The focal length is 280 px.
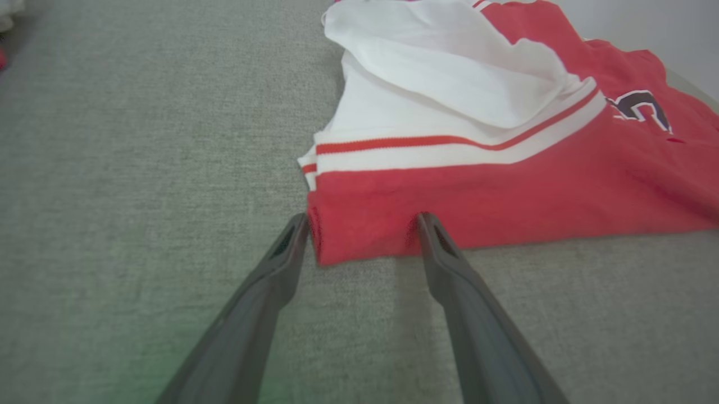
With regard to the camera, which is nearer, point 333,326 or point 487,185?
point 333,326

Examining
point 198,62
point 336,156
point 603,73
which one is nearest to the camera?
point 336,156

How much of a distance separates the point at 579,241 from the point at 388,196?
0.106 m

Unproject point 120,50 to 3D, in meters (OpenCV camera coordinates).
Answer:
(-0.127, -0.087, 0.135)

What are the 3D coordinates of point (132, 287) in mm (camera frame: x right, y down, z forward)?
(-72, 23, 83)

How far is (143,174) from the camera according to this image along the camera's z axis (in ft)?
0.332

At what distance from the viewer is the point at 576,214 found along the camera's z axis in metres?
0.132

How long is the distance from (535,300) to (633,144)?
117 mm

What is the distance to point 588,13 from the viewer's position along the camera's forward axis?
506mm

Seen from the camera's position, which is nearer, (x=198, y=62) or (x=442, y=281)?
(x=442, y=281)

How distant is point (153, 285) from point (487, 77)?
18.2 cm

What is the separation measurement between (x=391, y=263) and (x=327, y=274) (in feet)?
0.082

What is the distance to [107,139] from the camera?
10.5 centimetres

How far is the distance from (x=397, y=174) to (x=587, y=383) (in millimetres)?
111

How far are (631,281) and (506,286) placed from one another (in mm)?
78

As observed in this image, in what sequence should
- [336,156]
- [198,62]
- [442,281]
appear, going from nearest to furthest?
[442,281]
[336,156]
[198,62]

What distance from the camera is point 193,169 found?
4.18 inches

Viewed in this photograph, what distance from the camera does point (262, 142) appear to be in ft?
0.392

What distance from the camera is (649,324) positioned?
0.121m

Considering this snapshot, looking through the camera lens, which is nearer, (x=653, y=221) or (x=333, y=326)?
(x=333, y=326)

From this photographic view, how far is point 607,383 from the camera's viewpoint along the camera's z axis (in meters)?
0.103

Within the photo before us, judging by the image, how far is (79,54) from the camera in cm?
12.9

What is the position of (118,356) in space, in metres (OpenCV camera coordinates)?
(-0.071, 0.042, 0.075)
